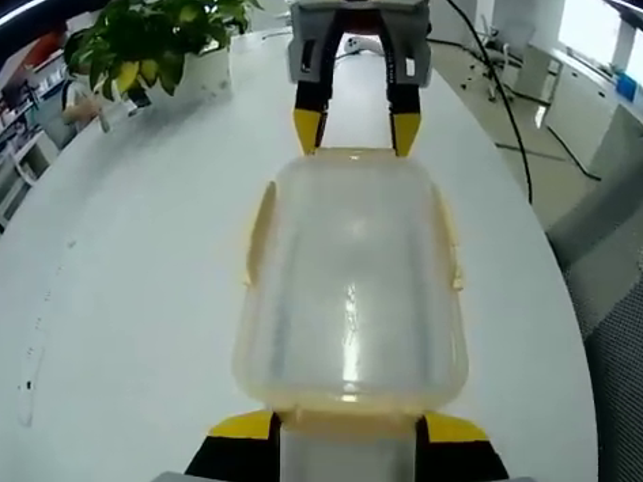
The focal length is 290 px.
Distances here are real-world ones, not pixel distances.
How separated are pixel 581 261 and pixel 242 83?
2.326 ft

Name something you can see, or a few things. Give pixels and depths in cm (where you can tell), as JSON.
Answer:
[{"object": "potted plant", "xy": [157, 40]}, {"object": "clear plastic food container", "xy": [352, 285]}, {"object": "white table", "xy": [124, 298], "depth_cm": 23.7}]

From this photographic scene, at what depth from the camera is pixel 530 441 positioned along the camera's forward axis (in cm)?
12.2

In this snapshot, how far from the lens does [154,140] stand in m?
0.46

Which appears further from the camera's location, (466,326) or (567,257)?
(567,257)

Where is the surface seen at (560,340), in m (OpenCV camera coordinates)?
(0.196, 0.075, 0.165)

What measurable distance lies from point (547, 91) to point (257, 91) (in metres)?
3.91

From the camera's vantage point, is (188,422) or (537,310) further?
(537,310)

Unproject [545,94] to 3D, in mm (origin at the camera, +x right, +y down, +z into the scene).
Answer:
(2760, -2052, 2503)

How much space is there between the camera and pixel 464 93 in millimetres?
2626

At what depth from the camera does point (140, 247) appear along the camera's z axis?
27.8 centimetres

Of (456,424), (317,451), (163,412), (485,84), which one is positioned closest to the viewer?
(456,424)

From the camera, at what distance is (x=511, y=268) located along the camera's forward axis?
0.21 meters

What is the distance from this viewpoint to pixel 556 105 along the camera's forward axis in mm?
2092

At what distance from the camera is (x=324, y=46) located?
0.17m

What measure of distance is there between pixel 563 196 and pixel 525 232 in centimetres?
205.4

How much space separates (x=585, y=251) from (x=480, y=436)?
0.852ft

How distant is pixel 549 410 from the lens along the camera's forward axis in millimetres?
132
